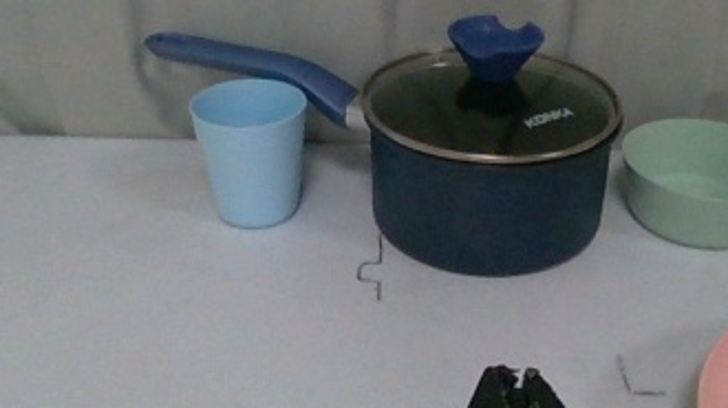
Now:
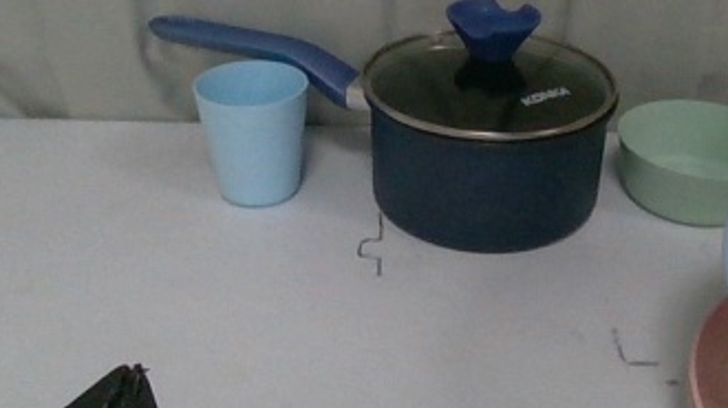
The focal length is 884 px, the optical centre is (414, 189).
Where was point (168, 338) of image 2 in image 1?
[163, 367]
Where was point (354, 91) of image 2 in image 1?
[353, 110]
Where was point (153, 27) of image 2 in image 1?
[149, 44]
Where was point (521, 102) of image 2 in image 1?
[524, 124]
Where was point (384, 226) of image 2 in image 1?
[384, 248]
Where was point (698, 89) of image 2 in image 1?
[702, 107]
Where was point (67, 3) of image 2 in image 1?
[62, 20]
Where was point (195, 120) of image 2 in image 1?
[192, 138]
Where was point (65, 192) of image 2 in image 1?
[59, 213]
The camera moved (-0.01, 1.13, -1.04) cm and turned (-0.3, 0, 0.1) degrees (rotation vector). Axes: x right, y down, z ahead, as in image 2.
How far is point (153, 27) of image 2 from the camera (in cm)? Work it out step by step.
In image 1: (149, 44)
Lens distortion: small
Without the rotation = (149, 44) rotated by (0.3, 0, -0.1) degrees = (149, 40)
Disparity in y = 40 - 27 = 13 px
Pixels from centre = 40 - 189 = -149 px
Depth = (focal length * move down - pixels from centre * move ahead) / disparity = (884 * 1.13 - (-149) * (-1.04)) / 13 = (998.92 - 154.96) / 13 = 843.96 / 13 = 64.9 cm
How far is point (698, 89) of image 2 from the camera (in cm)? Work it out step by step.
In image 1: (702, 107)
Lens distortion: small
Without the rotation = (702, 107) rotated by (0.3, 0, -0.1) degrees = (702, 102)
Disparity in y = 102 - 89 = 13 px
Pixels from centre = 102 - 189 = -87 px
Depth = (focal length * move down - pixels from centre * move ahead) / disparity = (884 * 1.13 - (-87) * (-1.04)) / 13 = (998.92 - 90.48) / 13 = 908.44 / 13 = 69.9 cm
